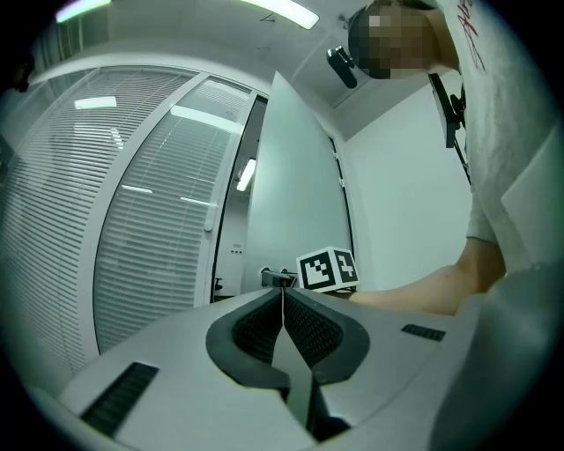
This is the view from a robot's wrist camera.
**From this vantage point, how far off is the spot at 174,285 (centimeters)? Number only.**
34.8

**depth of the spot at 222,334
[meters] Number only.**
0.049

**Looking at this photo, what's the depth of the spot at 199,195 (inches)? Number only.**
18.2

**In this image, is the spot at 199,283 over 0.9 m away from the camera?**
No.

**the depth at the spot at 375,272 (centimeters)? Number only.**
87.5

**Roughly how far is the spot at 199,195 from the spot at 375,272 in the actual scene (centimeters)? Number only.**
123.2

